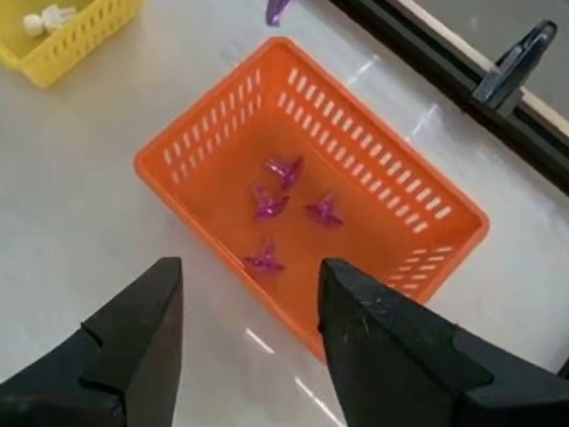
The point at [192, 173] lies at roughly 31.9 centimeters from the camera.
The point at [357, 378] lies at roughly 9.1 centimeters from the camera.
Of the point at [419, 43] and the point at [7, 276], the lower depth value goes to the point at [7, 276].
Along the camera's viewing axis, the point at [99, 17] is 30.0 centimeters out.
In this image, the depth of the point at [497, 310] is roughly 33.7 centimeters.
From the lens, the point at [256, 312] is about 31.3 centimeters away.
